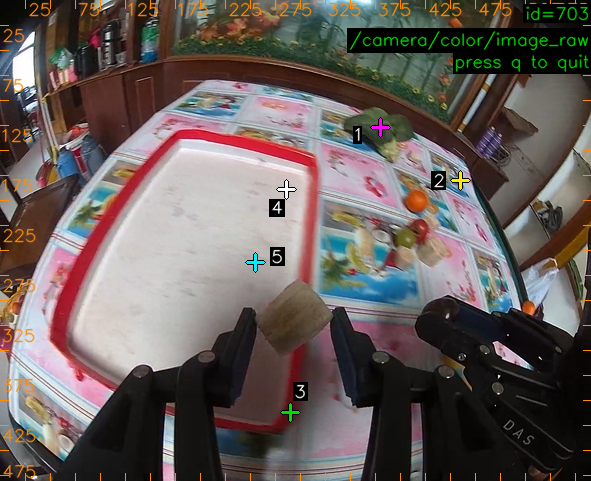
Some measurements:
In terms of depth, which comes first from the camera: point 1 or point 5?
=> Point 5
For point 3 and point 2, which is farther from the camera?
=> Point 2
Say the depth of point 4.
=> 0.26 m
